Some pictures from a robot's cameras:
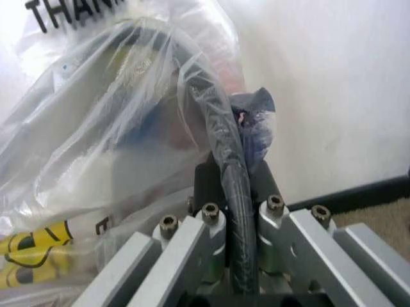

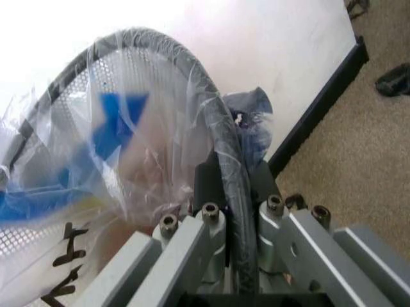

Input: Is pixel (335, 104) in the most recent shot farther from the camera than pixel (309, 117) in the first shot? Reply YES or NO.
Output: YES
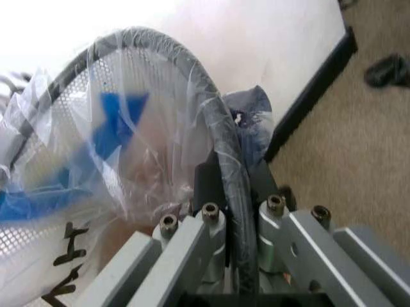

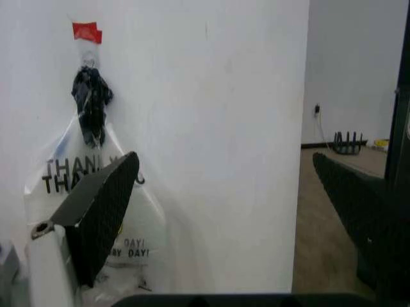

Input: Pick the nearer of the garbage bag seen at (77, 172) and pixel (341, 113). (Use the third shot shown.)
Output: garbage bag seen at (77, 172)
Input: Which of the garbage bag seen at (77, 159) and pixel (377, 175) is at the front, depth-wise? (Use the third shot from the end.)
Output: garbage bag seen at (77, 159)
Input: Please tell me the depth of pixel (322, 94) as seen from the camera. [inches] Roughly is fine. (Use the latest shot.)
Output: 103
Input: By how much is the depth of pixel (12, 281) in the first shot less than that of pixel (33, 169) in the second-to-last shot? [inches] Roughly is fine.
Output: 1
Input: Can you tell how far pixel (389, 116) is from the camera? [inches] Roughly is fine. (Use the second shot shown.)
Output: 16
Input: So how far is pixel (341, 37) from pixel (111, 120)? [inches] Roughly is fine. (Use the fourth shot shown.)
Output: 116
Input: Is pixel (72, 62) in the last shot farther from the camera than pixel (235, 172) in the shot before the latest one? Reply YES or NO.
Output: YES
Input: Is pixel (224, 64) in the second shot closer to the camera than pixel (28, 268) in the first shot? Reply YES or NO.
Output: NO
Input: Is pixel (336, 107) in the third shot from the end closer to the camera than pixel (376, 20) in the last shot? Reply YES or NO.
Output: YES
